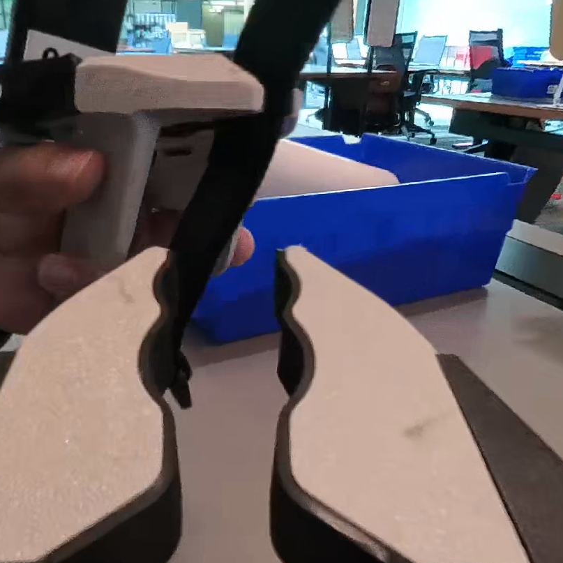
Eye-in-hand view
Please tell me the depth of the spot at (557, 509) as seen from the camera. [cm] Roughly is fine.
7 centimeters
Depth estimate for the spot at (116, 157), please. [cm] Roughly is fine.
15 centimeters
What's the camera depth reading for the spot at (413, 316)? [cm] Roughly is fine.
44 centimeters
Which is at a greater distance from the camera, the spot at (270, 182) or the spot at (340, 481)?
the spot at (270, 182)
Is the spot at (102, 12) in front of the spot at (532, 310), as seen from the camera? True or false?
true
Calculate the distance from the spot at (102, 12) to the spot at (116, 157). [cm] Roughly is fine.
12 centimeters
